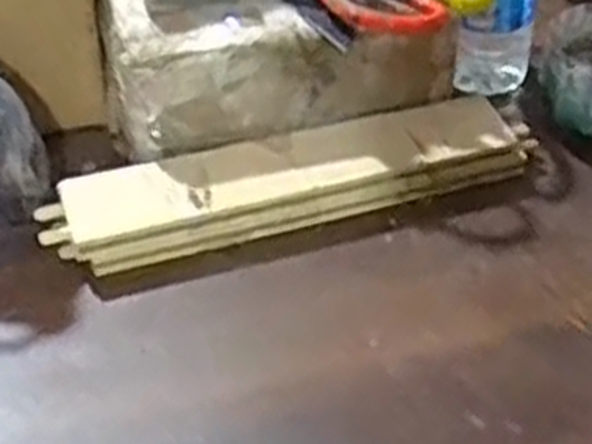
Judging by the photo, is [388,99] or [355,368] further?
[388,99]

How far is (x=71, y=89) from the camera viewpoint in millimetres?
721

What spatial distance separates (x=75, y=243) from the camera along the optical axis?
2.105 feet

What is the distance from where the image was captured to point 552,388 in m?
0.60

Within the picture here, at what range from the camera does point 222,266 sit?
0.67 m

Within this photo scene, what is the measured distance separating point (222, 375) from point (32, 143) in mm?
179

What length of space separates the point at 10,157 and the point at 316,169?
179 millimetres

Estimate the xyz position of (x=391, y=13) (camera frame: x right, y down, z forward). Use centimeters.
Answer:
(5.8, -12.7, 66.9)

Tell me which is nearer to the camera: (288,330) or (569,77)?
(288,330)

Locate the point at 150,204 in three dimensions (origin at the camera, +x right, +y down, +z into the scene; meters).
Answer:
(-0.085, -0.011, 0.659)

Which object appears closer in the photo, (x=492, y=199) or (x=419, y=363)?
(x=419, y=363)

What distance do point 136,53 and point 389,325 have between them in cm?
22.0

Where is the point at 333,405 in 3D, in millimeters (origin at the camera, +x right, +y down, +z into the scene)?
(20, 99, 594)

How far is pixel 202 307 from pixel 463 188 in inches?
7.32

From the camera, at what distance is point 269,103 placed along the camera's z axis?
69.5cm

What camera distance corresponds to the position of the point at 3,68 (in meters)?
0.70

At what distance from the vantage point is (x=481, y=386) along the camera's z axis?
0.59 m

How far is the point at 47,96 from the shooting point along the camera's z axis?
2.348 feet

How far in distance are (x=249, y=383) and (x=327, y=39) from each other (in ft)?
0.71

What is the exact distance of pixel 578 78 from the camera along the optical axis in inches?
27.99

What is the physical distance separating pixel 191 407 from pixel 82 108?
0.759ft
